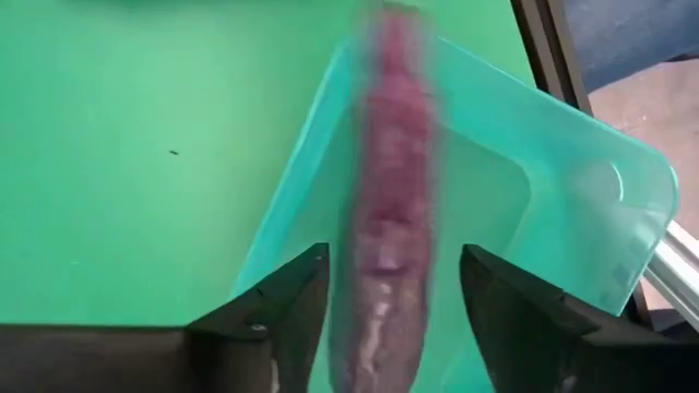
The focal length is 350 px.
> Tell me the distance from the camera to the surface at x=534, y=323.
0.065 metres
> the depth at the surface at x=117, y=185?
0.168 metres
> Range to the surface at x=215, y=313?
0.065 metres
